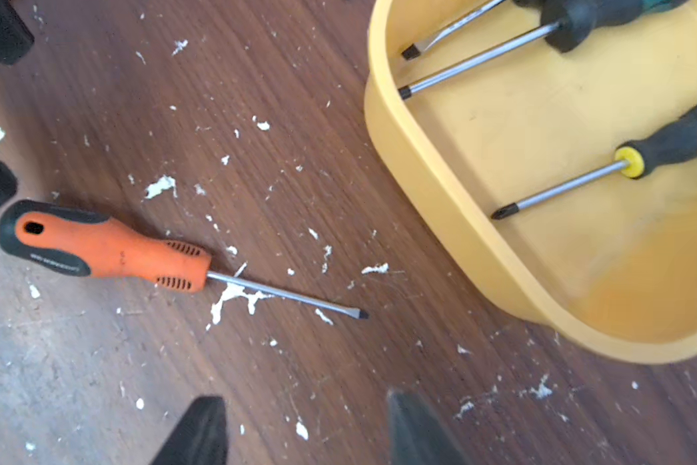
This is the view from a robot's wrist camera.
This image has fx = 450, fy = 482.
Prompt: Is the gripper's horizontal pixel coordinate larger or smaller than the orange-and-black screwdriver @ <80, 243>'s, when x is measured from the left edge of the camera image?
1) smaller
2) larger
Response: 2

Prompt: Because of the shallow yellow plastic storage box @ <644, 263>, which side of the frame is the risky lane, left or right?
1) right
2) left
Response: 1

